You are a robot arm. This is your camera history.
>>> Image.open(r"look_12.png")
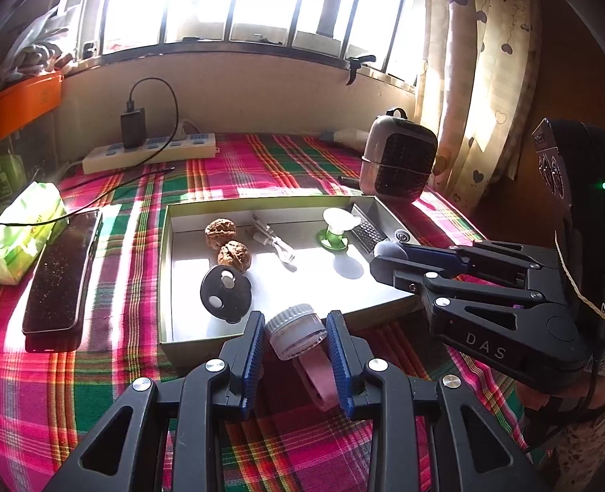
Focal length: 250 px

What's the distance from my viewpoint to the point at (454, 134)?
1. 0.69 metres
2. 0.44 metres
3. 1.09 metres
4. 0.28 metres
2.
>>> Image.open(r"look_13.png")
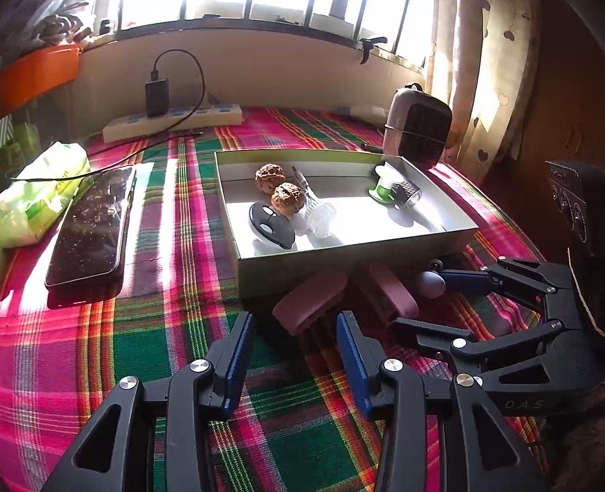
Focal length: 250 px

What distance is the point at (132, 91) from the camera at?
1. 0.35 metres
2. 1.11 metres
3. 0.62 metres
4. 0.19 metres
1.
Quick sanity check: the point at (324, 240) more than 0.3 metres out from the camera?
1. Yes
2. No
2.
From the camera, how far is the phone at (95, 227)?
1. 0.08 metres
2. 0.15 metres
2.
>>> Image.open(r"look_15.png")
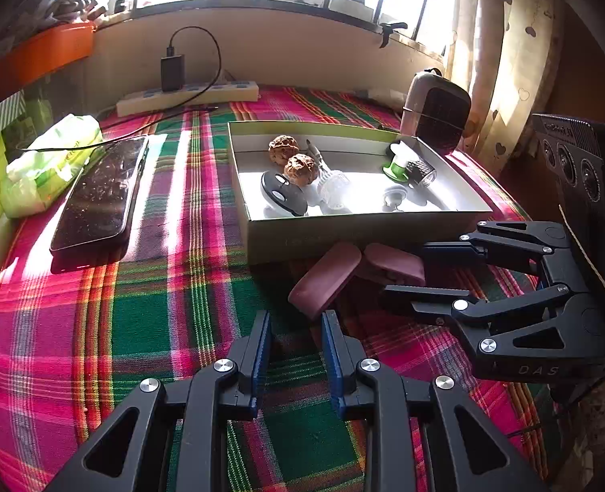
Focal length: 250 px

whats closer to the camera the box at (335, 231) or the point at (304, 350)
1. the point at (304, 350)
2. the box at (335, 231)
1.
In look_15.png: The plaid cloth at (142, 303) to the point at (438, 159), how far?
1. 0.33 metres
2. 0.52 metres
1.
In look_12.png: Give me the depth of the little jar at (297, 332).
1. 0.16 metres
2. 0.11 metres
2.
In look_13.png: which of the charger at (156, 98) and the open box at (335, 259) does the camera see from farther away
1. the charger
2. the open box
1.
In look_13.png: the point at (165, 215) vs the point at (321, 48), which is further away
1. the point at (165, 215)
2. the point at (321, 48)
2.
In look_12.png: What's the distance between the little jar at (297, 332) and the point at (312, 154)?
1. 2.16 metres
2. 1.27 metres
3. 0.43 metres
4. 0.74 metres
3.
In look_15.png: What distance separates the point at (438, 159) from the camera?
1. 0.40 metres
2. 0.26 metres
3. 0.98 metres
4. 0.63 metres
2.
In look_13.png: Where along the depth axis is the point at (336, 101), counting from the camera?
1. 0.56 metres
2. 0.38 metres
1.
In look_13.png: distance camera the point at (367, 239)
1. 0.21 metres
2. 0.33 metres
1.
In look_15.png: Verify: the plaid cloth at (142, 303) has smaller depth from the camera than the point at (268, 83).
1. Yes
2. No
1.
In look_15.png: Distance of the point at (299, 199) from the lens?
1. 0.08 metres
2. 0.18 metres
2.
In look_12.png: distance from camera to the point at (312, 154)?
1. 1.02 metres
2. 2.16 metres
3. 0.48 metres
3.
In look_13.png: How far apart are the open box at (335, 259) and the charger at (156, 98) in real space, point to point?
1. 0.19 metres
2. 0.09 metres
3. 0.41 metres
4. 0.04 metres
3.
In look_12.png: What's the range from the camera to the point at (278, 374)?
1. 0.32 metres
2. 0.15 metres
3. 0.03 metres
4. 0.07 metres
2.
